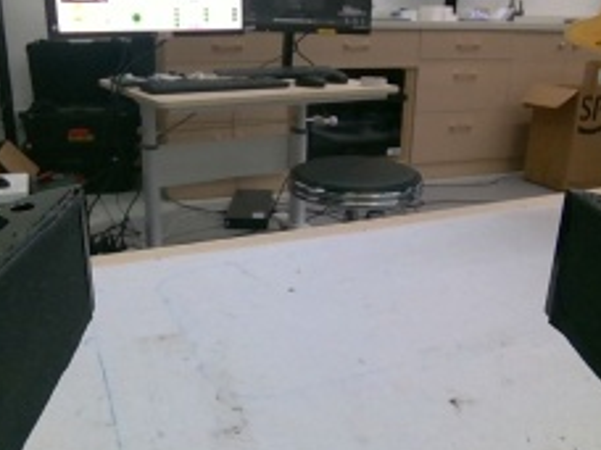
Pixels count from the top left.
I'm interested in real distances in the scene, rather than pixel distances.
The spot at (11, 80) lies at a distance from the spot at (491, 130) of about 258.5 cm.
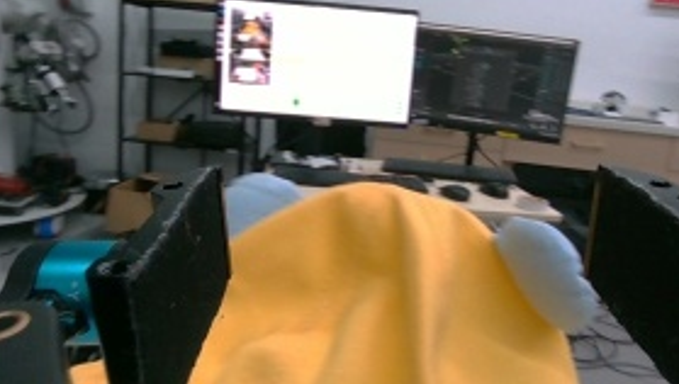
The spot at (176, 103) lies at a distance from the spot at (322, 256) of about 322.4 cm.
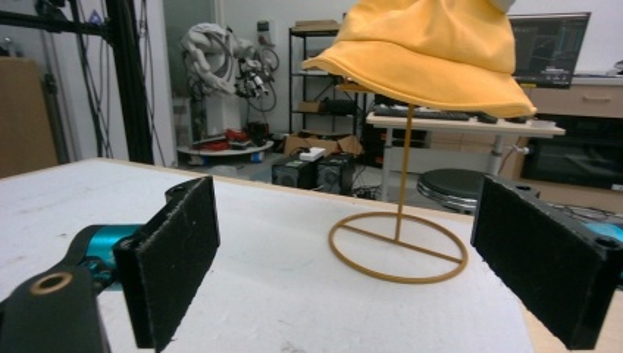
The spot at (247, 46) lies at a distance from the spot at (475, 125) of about 252.8 cm.
